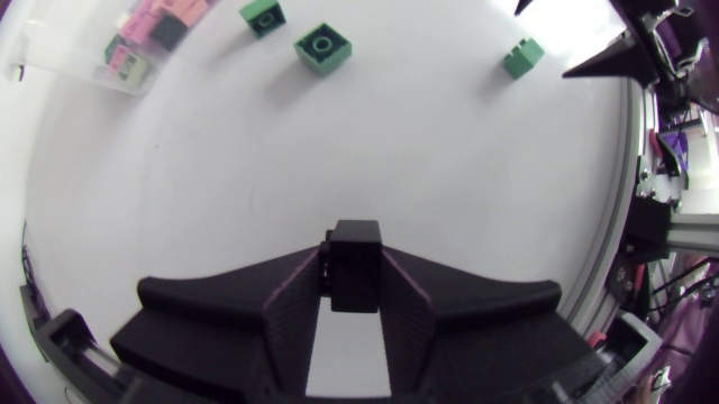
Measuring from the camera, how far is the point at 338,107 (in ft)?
0.616

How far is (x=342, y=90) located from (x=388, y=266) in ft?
0.481

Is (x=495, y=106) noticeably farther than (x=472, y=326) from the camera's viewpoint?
Yes

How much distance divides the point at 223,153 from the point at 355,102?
0.113 metres

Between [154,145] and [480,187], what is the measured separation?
0.959 ft

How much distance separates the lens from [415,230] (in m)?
0.181

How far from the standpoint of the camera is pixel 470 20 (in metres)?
0.191

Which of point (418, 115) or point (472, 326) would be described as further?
point (418, 115)

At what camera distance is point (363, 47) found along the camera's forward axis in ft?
0.625

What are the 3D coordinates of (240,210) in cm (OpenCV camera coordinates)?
(-8.4, 2.1, 18.5)

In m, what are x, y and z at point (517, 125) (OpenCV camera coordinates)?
(0.147, -0.051, 0.184)

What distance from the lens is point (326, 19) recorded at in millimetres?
193

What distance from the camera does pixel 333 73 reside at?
0.190 meters

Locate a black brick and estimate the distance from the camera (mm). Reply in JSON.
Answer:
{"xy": [356, 284], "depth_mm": 95}

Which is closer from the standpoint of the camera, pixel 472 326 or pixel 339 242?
pixel 472 326

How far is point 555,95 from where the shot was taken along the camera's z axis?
0.184 meters

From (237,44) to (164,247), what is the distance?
0.200 m

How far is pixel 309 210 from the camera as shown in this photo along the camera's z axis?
0.184 meters
